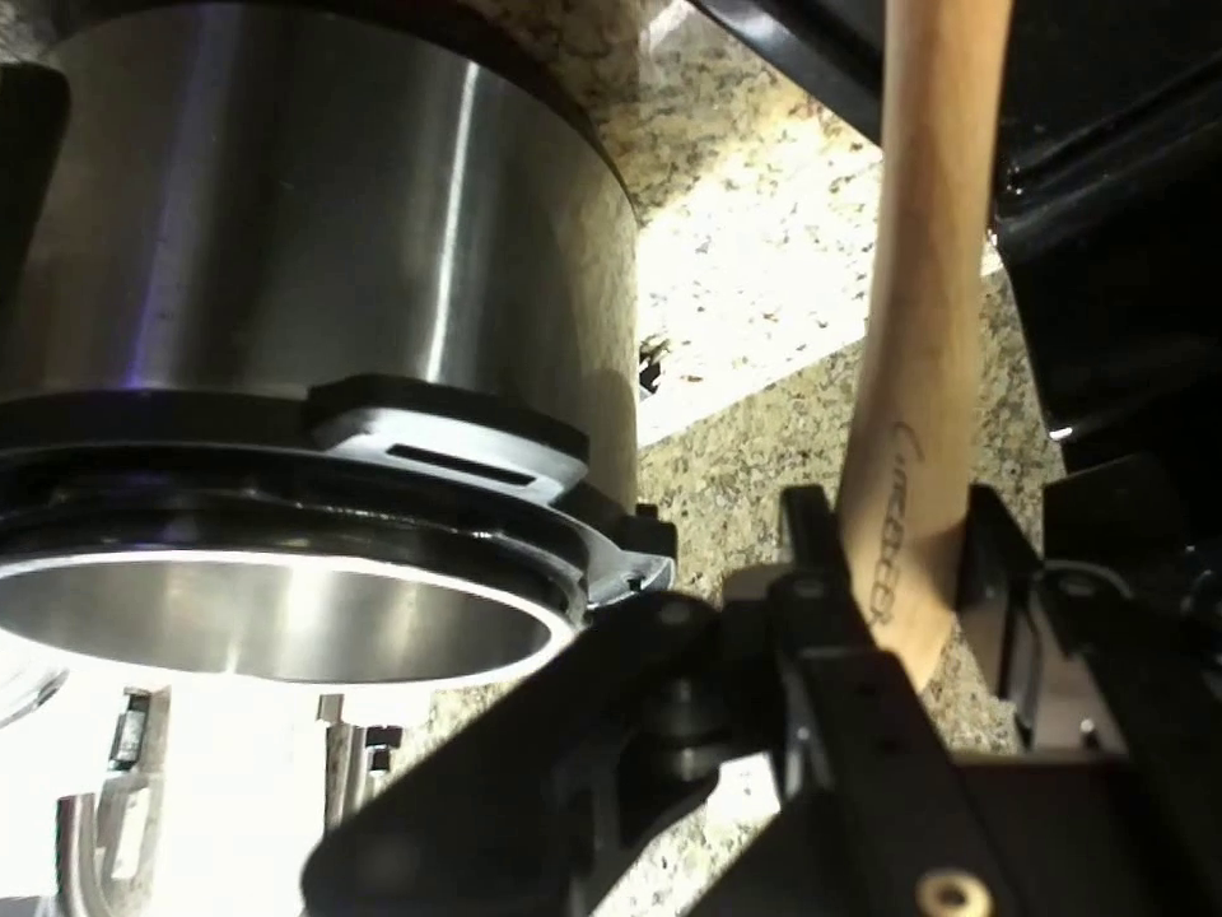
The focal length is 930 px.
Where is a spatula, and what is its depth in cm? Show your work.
Pixel: (928, 305)
Edge pixels: (866, 335), (979, 345)
Span in pixels = √((979 - 866)² + (345 - 335)²) = 113 px
Actual span ≈ 1.9 cm
Distance from the camera = focal length · actual span / span in pixels = 930 · 1.9 / 113 = 15.6 cm
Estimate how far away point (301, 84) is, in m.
0.281
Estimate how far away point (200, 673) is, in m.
0.384
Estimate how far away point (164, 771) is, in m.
1.197
